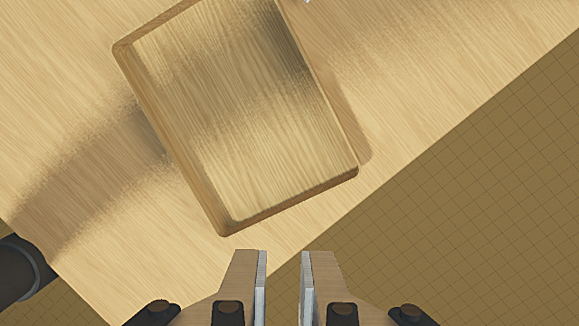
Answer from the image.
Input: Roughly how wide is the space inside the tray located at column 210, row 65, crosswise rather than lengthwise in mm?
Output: 183
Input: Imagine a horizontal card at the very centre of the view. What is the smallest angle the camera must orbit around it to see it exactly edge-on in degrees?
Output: 75
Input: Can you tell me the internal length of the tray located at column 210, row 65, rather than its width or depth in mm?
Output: 250
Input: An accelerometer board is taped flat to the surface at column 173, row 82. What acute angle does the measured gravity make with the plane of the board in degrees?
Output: 90
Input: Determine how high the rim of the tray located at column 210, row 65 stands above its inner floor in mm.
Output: 34
